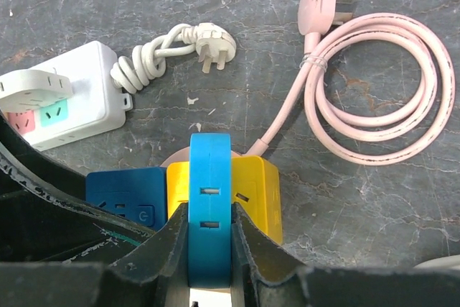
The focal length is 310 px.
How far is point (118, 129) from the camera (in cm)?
30.4
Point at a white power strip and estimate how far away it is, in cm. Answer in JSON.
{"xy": [85, 115], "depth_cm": 28.0}
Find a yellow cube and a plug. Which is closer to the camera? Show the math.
Yellow cube: pixel (256, 193), depth ≈ 17.5 cm
Plug: pixel (216, 44), depth ≈ 24.9 cm
Compare the depths: 17.5 < 24.9
Closer to the camera: yellow cube
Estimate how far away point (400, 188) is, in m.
0.221
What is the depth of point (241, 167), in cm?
17.9
